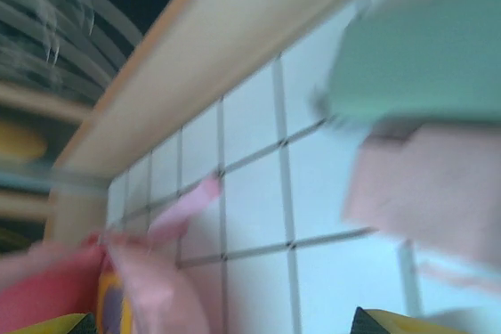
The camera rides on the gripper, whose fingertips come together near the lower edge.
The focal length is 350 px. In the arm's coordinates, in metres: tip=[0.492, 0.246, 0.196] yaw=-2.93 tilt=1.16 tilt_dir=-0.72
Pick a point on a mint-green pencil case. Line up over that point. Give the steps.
Mint-green pencil case: at (430, 54)
Spot straight below the gripper: (489, 325)
Gap right in the picture ~ 0.025 m (measured in the arm's xy plane; from this camera angle, the point appears left of the landing spot)
Gap up in the picture ~ 0.140 m
Picture right, in the arm's axes = (cos(yaw), sin(yaw)) = (cos(-2.93), sin(-2.93)) = (-0.978, -0.210)
Picture up, in the arm's axes = (-sin(yaw), cos(yaw)) = (0.210, -0.978)
Move = gap right * picture right + gap up * picture up = 0.025 * (-0.978, -0.210) + 0.140 * (0.210, -0.978) = (0.005, -0.142) m
Target = tip + move = (0.492, 0.246) + (0.005, -0.142) = (0.497, 0.104) m
Distance to move = sqrt(0.005**2 + (-0.142)**2) = 0.142 m
Lined up to begin with (within 0.02 m)? 0.142 >= 0.02, so no
